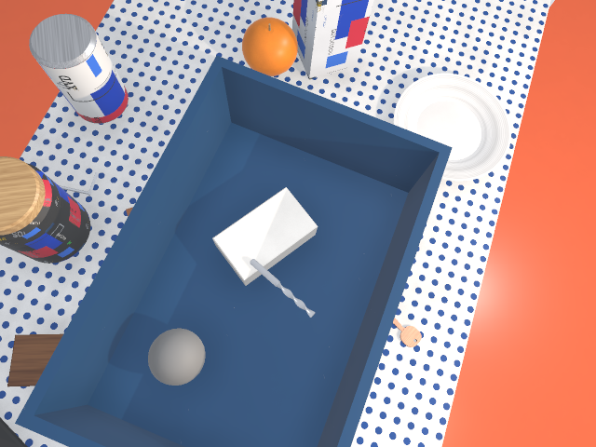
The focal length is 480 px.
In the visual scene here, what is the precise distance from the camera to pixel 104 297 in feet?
1.441

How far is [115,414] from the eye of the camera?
1.655 ft

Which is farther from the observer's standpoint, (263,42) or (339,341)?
(263,42)

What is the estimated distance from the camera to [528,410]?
4.419ft

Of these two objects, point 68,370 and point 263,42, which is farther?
point 263,42

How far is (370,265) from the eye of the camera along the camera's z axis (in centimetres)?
56.3

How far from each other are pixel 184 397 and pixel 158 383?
0.104 ft

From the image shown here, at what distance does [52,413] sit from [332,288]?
299 mm

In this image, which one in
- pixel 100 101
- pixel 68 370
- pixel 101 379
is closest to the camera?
pixel 68 370

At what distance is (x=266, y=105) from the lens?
0.532m

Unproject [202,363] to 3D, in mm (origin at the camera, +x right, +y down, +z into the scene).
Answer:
(-97, 143, 491)

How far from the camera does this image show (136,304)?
53.2 cm

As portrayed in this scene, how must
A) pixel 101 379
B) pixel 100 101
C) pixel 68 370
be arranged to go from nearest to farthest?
1. pixel 68 370
2. pixel 101 379
3. pixel 100 101

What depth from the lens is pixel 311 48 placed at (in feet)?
1.895

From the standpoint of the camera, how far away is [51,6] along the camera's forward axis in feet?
5.427

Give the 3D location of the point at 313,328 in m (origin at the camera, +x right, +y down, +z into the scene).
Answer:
(0.018, 0.118, 0.539)

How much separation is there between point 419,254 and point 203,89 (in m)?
0.309

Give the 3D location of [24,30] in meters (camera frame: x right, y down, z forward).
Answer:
(-0.910, -0.644, 1.623)

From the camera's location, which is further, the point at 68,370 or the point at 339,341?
the point at 339,341

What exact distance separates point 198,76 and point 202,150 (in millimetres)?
140

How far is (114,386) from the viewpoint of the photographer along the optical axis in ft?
1.681

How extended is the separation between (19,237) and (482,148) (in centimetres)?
53.1

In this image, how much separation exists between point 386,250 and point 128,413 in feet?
1.094
